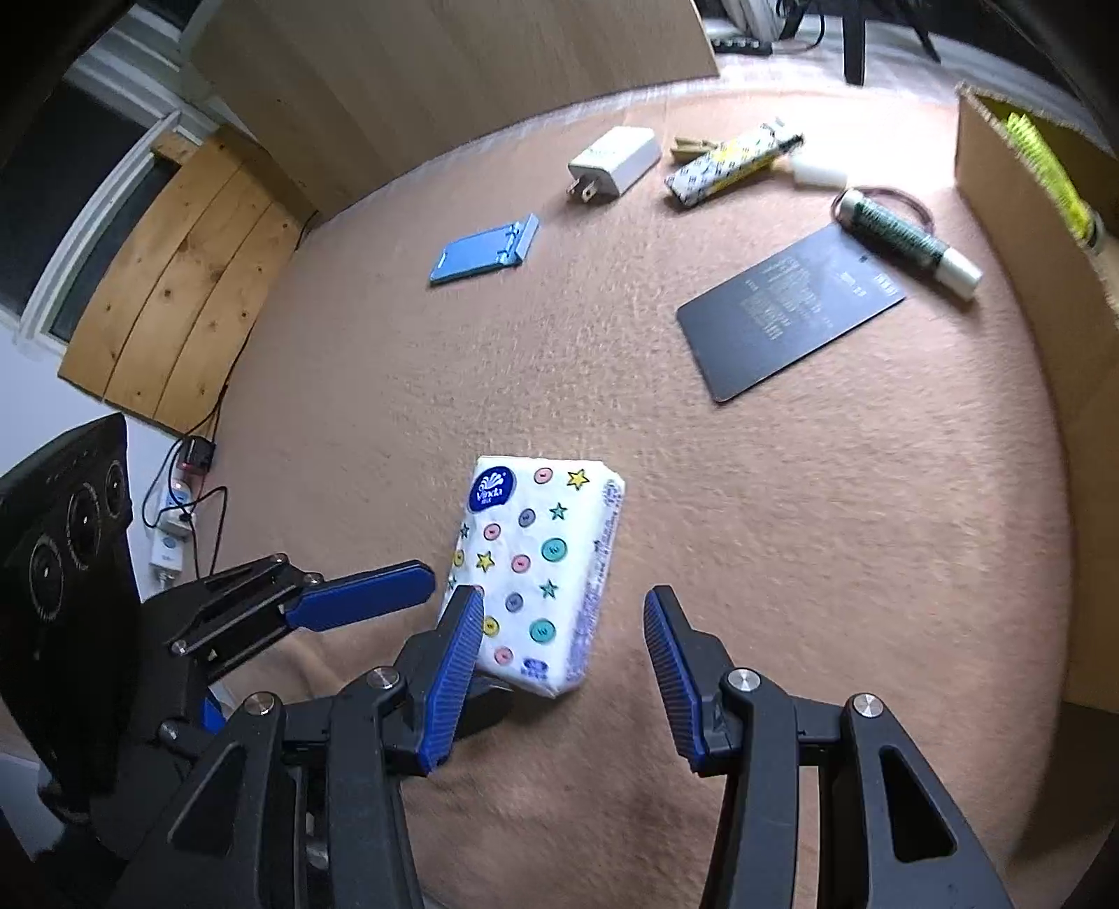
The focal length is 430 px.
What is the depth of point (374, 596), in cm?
14.2
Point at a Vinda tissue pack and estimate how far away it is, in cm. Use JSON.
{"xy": [539, 567], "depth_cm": 13.8}
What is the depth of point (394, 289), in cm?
29.3
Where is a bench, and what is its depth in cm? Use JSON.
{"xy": [804, 503], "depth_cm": 13.1}
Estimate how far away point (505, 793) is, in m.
0.149
